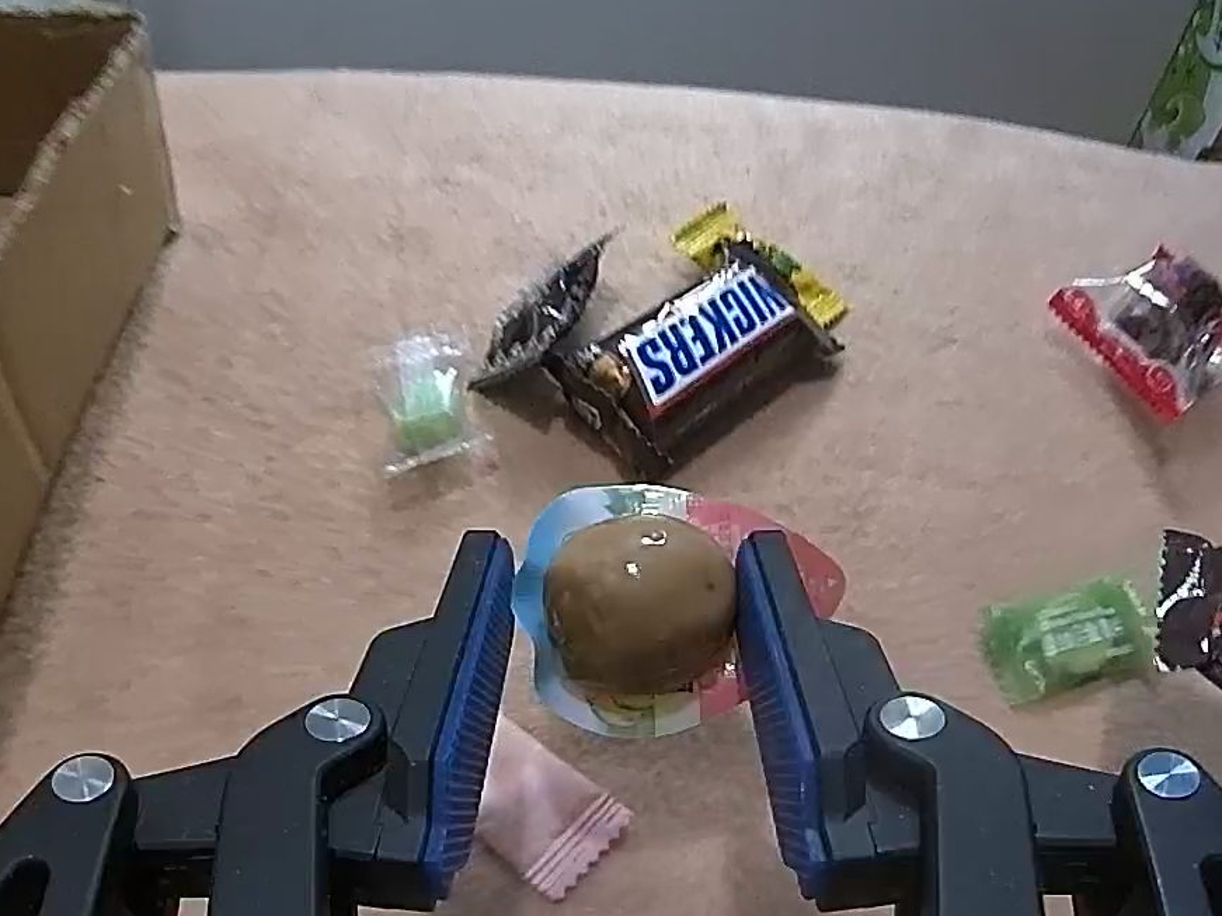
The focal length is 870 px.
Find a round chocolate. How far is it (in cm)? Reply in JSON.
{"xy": [637, 589], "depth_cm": 11.2}
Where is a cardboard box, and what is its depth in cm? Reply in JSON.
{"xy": [28, 108], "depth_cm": 19.8}
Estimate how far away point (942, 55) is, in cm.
78.6
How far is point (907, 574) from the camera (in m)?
0.18
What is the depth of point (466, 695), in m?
0.09
